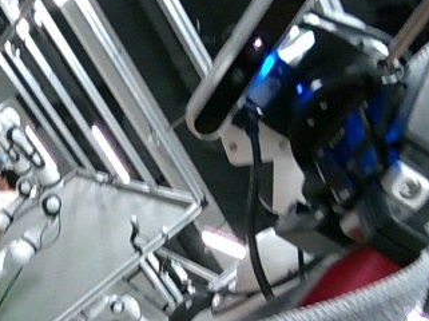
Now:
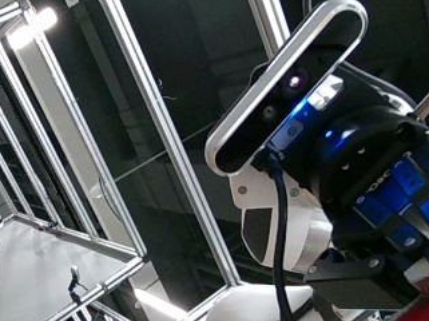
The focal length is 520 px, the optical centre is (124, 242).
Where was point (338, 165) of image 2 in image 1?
[304, 121]
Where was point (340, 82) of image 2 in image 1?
[310, 35]
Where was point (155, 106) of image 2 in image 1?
[194, 49]
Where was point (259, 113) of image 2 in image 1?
[230, 77]
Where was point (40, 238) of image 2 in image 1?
[102, 193]
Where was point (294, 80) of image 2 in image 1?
[257, 43]
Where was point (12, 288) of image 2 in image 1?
[79, 243]
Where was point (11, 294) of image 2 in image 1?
[78, 250]
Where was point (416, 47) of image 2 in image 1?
out of view
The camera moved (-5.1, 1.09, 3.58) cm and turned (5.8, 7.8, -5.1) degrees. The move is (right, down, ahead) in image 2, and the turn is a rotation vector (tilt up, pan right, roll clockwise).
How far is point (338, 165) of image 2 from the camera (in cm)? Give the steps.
In image 1: (304, 121)
Lens distortion: small
With the camera's turn undone = (304, 121) rotated by (-5.8, -7.8, 5.1) degrees = (233, 191)
Shift in x = 233 − 338 = -105 px
Pixels from centre = 233 − 124 = 109 px
Depth = (focal length × move right − pixels from centre × move ahead) / shift = (520 × (-5.1) − 109 × 3.58) / (-105) = (-2652 − 390.22) / (-105) = -3042.22 / (-105) = 29.0 cm
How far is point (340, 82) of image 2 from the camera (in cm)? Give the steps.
In image 1: (310, 35)
Lens distortion: small
With the camera's turn undone = (310, 35) rotated by (-5.8, -7.8, 5.1) degrees = (243, 113)
Shift in x = 243 − 340 = -97 px
Pixels from centre = 243 − 124 = 119 px
Depth = (focal length × move right − pixels from centre × move ahead) / shift = (520 × (-5.1) − 119 × 3.58) / (-97) = (-2652 − 426.02) / (-97) = -3078.02 / (-97) = 31.7 cm
